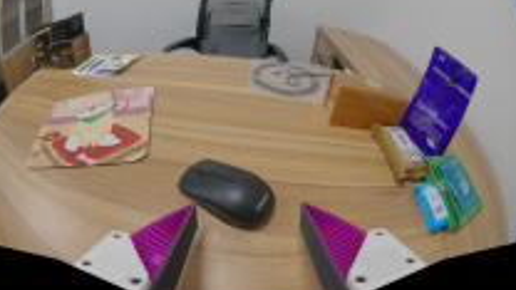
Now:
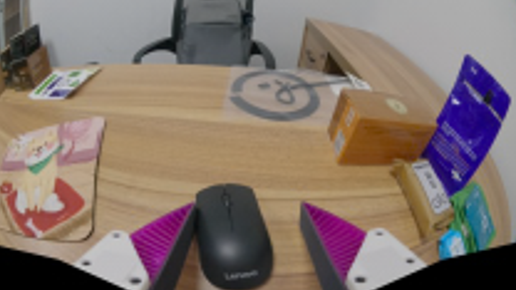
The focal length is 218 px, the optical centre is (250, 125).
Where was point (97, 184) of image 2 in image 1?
[152, 126]
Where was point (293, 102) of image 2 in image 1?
[299, 85]
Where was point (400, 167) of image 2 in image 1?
[377, 128]
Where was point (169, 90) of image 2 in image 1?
[205, 72]
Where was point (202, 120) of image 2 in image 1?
[231, 91]
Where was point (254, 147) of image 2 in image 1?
[268, 109]
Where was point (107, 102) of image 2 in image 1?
[154, 78]
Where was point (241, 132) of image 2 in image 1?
[260, 100]
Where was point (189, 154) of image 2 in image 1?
[223, 110]
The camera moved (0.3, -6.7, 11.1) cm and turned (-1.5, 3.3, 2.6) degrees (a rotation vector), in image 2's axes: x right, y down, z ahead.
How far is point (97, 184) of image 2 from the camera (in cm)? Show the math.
In image 1: (152, 126)
Lens distortion: too large to triangulate
Depth ≈ 19.7 cm
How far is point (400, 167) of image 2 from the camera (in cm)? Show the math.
In image 1: (377, 128)
Lens distortion: too large to triangulate
Depth ≈ 23.3 cm
